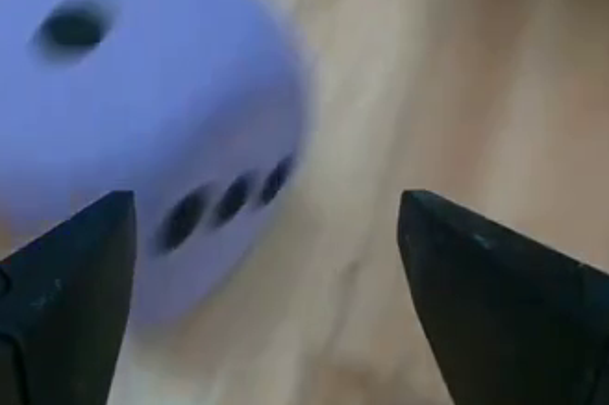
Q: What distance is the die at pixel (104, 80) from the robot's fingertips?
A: around 1.9 in
